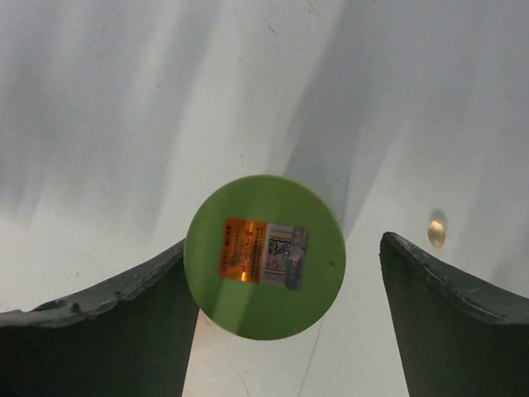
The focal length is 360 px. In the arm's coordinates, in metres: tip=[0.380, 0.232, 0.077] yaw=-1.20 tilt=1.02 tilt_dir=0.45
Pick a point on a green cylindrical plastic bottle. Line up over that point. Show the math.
Green cylindrical plastic bottle: at (264, 256)
Going straight down, the gripper lands at: (294, 240)
Error right in the picture: about -0.002 m
Error up in the picture: about -0.006 m
Picture right, in the arm's axes = (cos(yaw), sin(yaw)) = (cos(-1.20), sin(-1.20)) = (0.362, -0.932)
Picture up, in the arm's axes = (-sin(yaw), cos(yaw)) = (0.932, 0.362)
Move = error right * picture right + error up * picture up = -0.002 * (0.362, -0.932) + (-0.006) * (0.932, 0.362) = (-0.006, 0.000) m
Goal = tip + move = (0.380, 0.232) + (-0.006, 0.000) = (0.374, 0.232) m
Distance to move = sqrt((-0.006)^2 + 0.000^2) = 0.006 m
Already lined up (within 0.02 m)? 0.006 < 0.02, so yes
